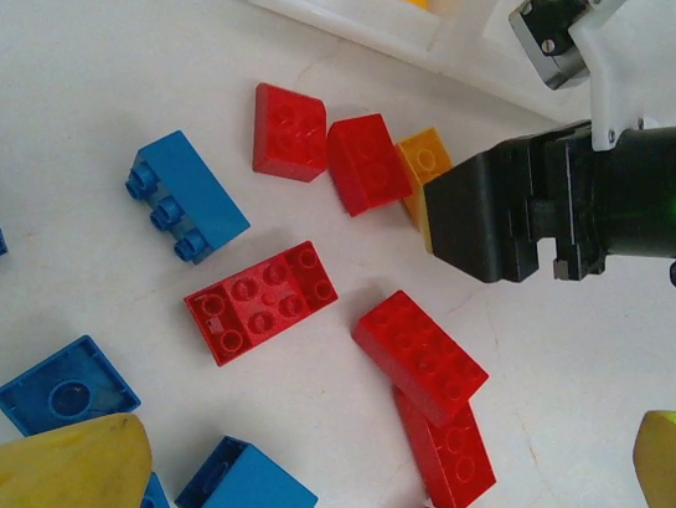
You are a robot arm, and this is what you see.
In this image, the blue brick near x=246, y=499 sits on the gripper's left.
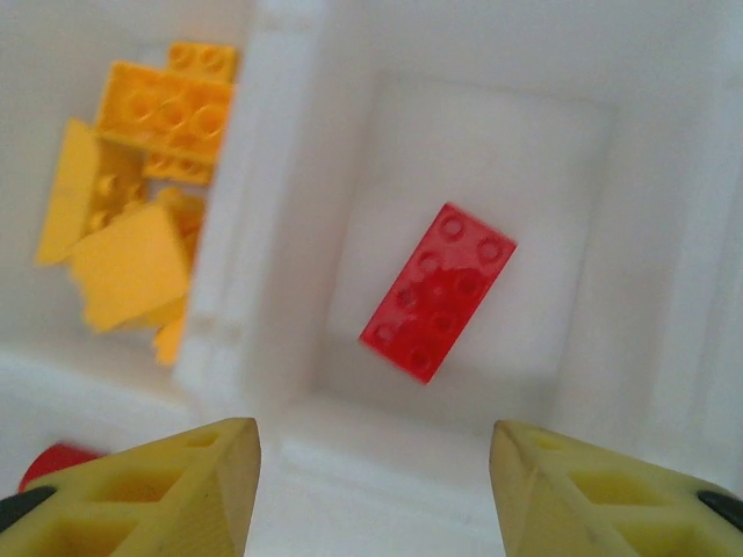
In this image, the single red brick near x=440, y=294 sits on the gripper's right.
